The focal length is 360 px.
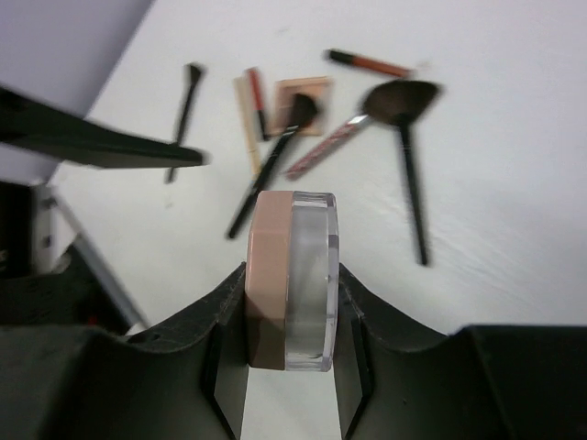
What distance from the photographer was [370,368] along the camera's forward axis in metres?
0.065

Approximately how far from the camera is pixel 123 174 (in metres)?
0.550

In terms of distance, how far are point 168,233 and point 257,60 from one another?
257 mm

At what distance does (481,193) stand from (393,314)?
0.906 feet

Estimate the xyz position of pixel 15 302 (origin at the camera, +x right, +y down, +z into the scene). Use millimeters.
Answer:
(-128, 39, 165)

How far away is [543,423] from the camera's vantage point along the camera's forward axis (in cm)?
2.8

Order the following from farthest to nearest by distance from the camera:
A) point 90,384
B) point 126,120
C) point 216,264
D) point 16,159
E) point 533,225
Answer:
point 16,159
point 126,120
point 216,264
point 533,225
point 90,384

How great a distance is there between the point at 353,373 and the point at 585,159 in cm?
31.6

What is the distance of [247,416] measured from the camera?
1.256 feet

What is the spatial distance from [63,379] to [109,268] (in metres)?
0.554

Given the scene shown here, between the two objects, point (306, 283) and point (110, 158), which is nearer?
point (306, 283)

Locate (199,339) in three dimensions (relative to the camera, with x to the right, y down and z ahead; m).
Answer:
(-0.017, 0.023, 0.068)

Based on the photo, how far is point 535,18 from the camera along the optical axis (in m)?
0.324

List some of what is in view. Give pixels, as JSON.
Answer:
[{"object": "round pink clear-lidded compact", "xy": [286, 248]}]

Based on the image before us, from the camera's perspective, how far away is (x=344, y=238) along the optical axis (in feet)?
1.212

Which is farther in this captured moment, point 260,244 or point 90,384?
point 260,244

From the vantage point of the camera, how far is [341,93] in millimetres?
401

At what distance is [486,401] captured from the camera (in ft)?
0.105
